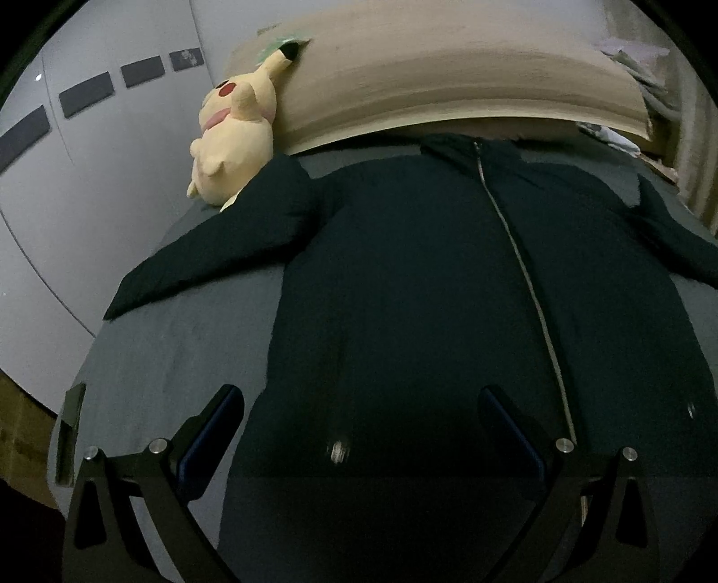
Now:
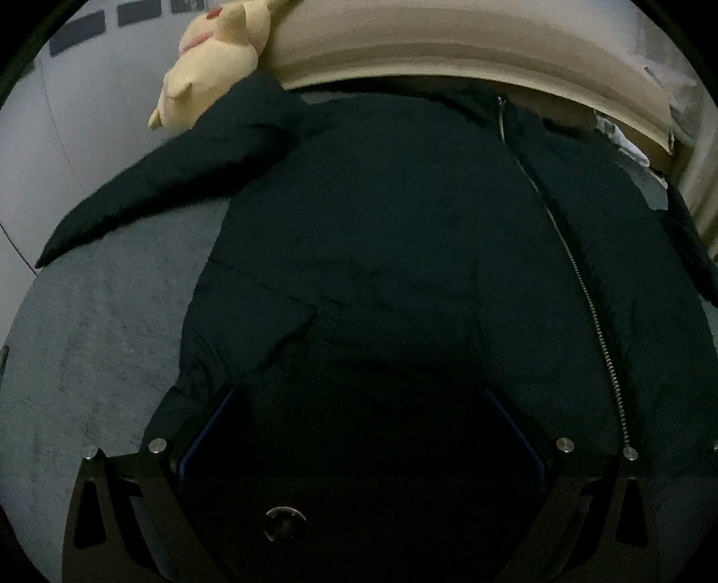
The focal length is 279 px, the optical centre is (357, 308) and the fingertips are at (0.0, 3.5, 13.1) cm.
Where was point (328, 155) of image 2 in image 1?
[348, 227]
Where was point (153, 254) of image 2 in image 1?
[230, 310]
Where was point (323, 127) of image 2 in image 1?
[342, 202]
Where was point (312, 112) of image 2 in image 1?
[330, 187]
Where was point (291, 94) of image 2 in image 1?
[307, 162]
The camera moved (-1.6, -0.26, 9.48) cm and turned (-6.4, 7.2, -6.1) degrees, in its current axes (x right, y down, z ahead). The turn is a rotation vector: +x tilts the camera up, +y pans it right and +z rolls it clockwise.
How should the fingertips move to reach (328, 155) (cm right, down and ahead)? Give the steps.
Match in image 1: (348, 227)
Lens distortion: too large to triangulate
Estimated depth ~ 20.4 cm
Right of the camera ~ -2.4 cm
Down from the camera ~ -12.6 cm
From the fingertips = (right, down, depth) - fingertips = (-2.4, -12.6, 20.4) - (0.0, 3.5, 13.1) = (-2.4, -16.1, 7.3) cm
Would closing now pinch that exact spot? no
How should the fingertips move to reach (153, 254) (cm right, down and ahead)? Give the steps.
Match in image 1: (230, 310)
Lens distortion: too large to triangulate
Estimated depth ~ 16.9 cm
Right of the camera ~ -15.7 cm
Down from the camera ~ -4.1 cm
From the fingertips = (right, down, depth) - fingertips = (-15.7, -4.1, 16.9) - (0.0, 3.5, 13.1) = (-15.7, -7.6, 3.8) cm
Would closing now pinch that exact spot? no
